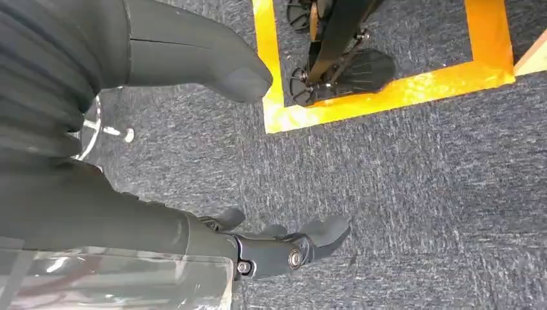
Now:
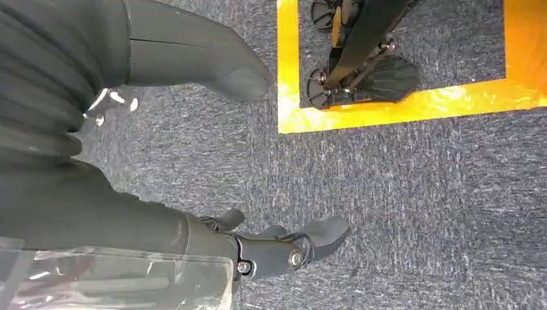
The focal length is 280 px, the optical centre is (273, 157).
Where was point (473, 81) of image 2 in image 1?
[444, 66]
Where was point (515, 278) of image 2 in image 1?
[503, 246]
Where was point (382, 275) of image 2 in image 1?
[380, 259]
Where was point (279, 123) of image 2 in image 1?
[266, 123]
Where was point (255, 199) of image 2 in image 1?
[249, 200]
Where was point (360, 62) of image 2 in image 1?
[337, 58]
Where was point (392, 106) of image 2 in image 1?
[373, 97]
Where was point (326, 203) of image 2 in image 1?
[319, 196]
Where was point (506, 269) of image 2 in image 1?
[493, 238]
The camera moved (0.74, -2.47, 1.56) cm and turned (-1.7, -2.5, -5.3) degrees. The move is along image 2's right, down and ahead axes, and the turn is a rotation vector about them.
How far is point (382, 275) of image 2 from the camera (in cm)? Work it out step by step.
Same point in image 1: (380, 259)
Lens distortion: small
Corrected for the turn = (380, 259) rotated by (1.7, 2.5, 5.3) degrees = (383, 261)
Shift in y = 261 - 275 = -14 px
Pixels from centre = 261 - 157 = 104 px
Depth = (focal length · move down - pixels from centre · move ahead) / shift = (280 · (-2.47) - 104 · 1.56) / (-14) = (-691.6 - 162.24) / (-14) = -853.84 / (-14) = 61.0 cm
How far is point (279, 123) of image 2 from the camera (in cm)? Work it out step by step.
Same point in image 1: (266, 123)
Lens distortion: small
Corrected for the turn = (266, 123) rotated by (1.7, 2.5, 5.3) degrees = (282, 115)
Shift in y = 115 - 123 = -8 px, too small to triangulate
Depth ≈ 77.8 cm
